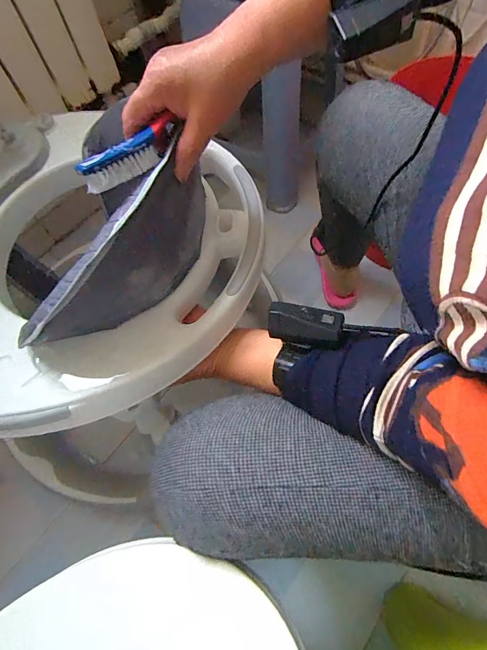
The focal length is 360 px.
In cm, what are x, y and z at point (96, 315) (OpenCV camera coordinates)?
(-14.6, -1.0, 35.2)

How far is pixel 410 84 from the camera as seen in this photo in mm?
497

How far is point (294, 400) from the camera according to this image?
0.356 metres

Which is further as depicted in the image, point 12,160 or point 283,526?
point 12,160

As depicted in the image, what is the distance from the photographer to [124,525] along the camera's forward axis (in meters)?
0.753

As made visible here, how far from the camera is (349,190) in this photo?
22.34 inches

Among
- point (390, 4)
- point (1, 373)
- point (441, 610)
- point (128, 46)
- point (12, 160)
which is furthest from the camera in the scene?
point (128, 46)

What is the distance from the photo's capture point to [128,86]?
2.936 feet

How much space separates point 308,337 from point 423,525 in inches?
7.27

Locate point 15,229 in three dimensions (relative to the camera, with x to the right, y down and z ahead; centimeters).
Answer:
(-33.8, -14.1, 52.5)

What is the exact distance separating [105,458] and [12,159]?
60.1 centimetres

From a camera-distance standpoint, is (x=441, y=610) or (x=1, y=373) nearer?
(x=1, y=373)

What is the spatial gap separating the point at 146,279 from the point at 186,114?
15.4 centimetres

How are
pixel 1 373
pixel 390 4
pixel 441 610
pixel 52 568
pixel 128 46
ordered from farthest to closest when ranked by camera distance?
pixel 128 46
pixel 52 568
pixel 441 610
pixel 1 373
pixel 390 4

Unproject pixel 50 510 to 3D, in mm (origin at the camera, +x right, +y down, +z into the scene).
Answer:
(-425, 406, 779)

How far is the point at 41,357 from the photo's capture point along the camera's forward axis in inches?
15.07

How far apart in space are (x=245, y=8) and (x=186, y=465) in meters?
0.383

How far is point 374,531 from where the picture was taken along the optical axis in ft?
0.967

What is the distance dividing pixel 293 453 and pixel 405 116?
48.0 centimetres

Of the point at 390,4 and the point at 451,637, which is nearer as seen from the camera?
the point at 390,4

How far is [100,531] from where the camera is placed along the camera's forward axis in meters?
0.742

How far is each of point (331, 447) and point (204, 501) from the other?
0.117m

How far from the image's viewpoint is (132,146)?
1.009 ft
